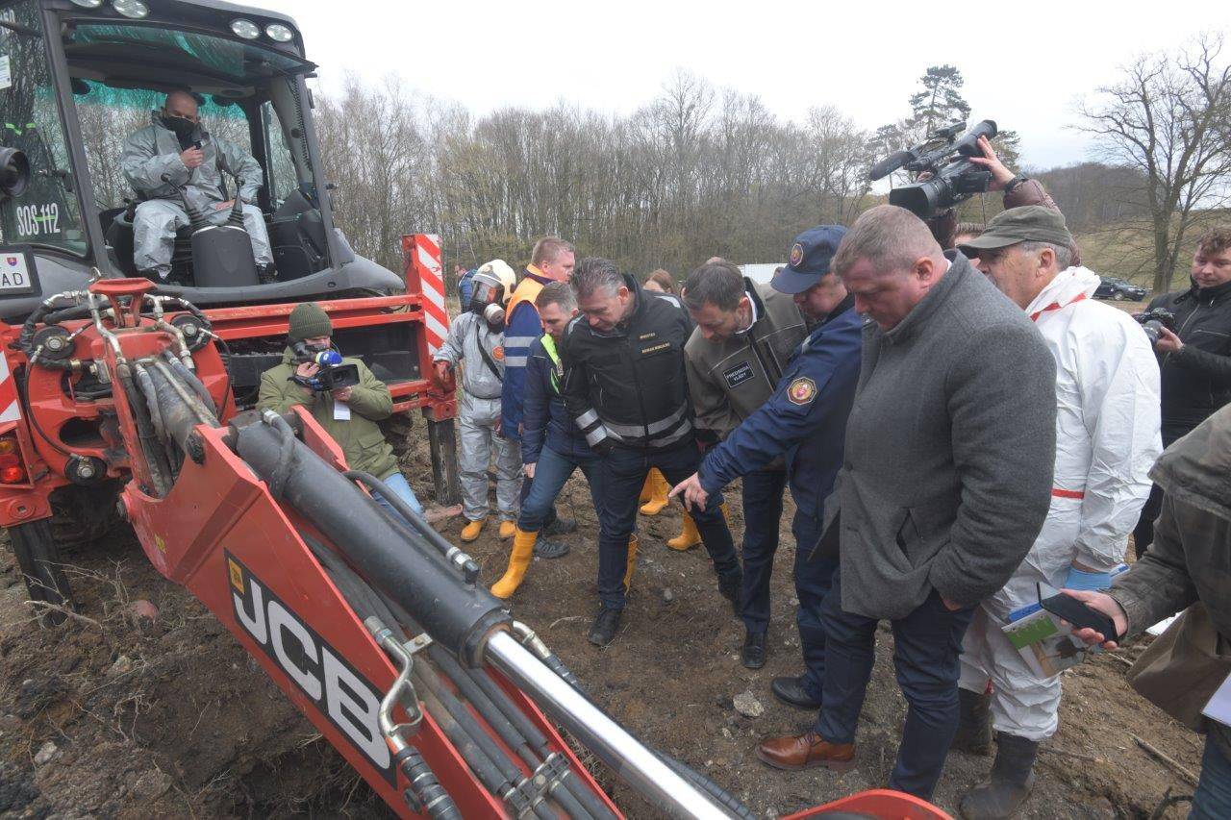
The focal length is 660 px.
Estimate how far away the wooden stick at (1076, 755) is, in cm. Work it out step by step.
Edges: (1039, 749), (1106, 760)
Physical size ≈ 27.2 cm
Size in the image = √((1106 - 1039)² + (760 - 749)²) = 68 px
Depth = focal length × physical size / size in the image = 660 × 27.2 / 68 = 264.0 cm
